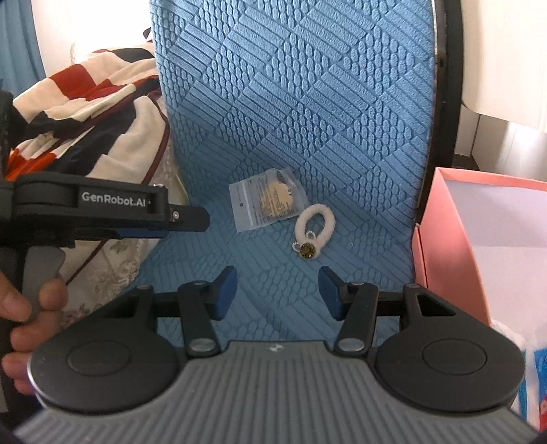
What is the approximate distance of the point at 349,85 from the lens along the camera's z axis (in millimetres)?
237

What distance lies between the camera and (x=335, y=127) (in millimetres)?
273

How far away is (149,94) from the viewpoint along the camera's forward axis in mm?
362

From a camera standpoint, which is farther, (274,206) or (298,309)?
(274,206)

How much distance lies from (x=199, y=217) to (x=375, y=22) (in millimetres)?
245

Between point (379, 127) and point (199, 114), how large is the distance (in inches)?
9.25

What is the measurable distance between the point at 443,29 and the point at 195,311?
0.969 ft

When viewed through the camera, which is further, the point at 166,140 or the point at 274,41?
the point at 166,140

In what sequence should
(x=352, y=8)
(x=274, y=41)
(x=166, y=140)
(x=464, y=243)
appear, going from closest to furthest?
(x=464, y=243)
(x=352, y=8)
(x=274, y=41)
(x=166, y=140)

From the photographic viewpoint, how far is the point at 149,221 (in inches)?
5.06

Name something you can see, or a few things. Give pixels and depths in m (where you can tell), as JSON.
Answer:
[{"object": "hair tie", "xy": [312, 231]}, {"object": "bag", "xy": [267, 203], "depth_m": 0.360}]

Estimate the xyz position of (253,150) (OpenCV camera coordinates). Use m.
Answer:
(-0.034, -0.084, 0.341)

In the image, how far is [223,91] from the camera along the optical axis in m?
0.289

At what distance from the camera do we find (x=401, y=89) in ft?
0.697

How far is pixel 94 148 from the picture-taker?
26.9 cm

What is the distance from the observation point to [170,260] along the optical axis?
33.2 centimetres

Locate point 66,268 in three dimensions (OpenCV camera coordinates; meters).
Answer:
(-0.246, 0.067, 0.211)

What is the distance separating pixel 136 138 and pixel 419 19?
0.377 metres
